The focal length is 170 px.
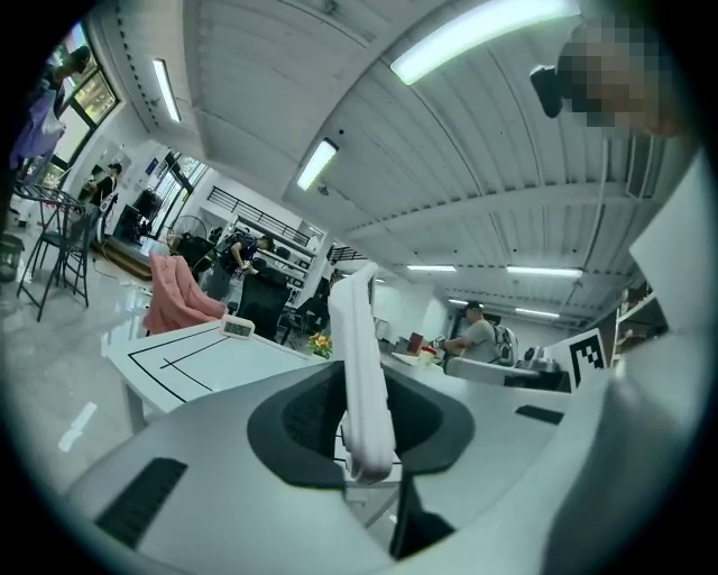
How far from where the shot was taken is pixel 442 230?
278.7cm

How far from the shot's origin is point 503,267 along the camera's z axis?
2884mm

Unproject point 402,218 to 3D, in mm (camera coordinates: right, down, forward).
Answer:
(800, -1123, 2822)

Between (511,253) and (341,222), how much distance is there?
3660mm

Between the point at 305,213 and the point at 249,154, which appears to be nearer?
the point at 249,154

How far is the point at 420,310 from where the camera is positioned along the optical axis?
4.605 m

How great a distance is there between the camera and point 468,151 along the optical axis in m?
1.287

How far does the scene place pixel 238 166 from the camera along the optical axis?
2749 millimetres

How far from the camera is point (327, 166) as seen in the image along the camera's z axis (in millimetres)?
2302

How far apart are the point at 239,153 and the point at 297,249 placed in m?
2.313

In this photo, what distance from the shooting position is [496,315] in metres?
4.285

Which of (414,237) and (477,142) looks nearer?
(477,142)

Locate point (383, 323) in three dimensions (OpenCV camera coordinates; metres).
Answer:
(0.817, 1.294, 5.113)

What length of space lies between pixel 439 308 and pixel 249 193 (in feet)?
25.479

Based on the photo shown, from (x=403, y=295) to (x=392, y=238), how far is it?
1.959m

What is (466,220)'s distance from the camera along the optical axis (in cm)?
227.1

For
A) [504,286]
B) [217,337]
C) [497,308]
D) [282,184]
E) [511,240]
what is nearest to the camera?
[217,337]

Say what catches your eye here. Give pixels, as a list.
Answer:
- calculator [360,371]
